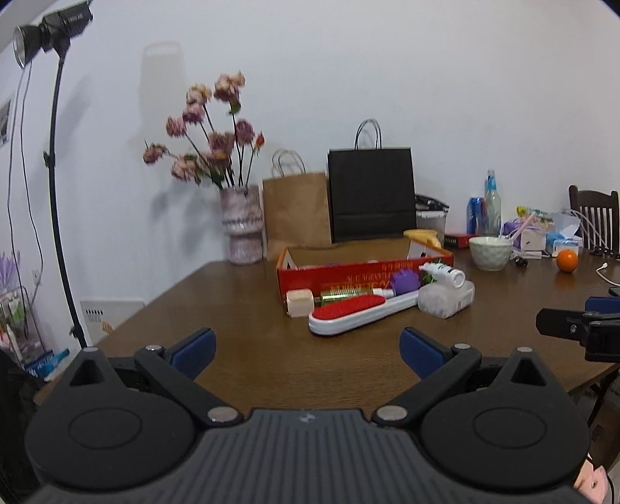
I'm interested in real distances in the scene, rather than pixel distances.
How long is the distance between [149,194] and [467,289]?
1.062 meters

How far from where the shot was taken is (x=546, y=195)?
34.99 inches

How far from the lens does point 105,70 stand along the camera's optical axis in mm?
836

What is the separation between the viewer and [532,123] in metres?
0.824

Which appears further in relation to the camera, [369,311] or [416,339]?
[369,311]

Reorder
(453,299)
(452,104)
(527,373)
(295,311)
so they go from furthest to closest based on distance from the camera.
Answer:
1. (452,104)
2. (295,311)
3. (453,299)
4. (527,373)

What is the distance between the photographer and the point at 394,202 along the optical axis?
32.56 inches

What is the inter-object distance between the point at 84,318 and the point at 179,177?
3.187 feet

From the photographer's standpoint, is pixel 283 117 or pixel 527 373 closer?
pixel 527 373

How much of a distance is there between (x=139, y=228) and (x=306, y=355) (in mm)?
952

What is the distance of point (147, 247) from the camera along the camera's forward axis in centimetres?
100.8

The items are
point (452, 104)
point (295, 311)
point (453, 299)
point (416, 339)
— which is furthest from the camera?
point (452, 104)

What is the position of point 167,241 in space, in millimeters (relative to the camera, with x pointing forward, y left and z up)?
(1001, 534, 66)

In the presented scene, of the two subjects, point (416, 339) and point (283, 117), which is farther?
point (283, 117)

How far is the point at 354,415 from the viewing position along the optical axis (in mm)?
59

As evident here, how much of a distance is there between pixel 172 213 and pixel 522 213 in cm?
130.9

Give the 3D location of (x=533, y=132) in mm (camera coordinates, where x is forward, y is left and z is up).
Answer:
(833, -920, 519)

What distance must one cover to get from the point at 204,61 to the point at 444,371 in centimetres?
116.7

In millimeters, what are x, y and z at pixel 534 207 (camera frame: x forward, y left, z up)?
(907, -922, 209)

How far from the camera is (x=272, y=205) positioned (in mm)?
913

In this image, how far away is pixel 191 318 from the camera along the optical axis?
487 mm

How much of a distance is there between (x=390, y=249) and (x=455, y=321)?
369 millimetres

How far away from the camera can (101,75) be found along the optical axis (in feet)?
2.761
